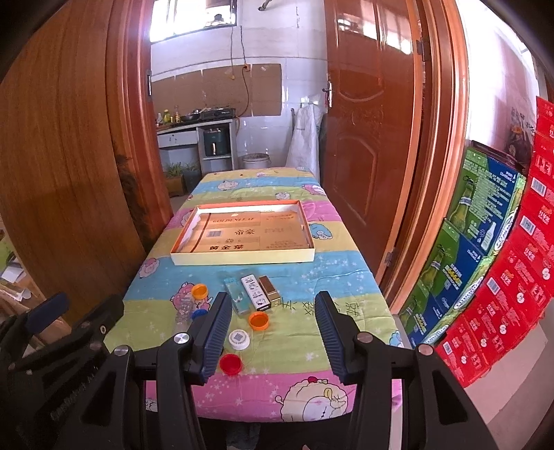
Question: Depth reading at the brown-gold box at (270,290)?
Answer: approx. 0.35 m

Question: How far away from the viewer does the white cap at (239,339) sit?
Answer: approx. 0.28 m

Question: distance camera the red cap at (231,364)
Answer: approx. 0.25 m

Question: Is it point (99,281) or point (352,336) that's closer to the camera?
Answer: point (352,336)

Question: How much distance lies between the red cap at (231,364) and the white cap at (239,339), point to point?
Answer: approx. 0.04 m

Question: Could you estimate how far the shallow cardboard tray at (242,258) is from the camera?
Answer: approx. 0.42 m

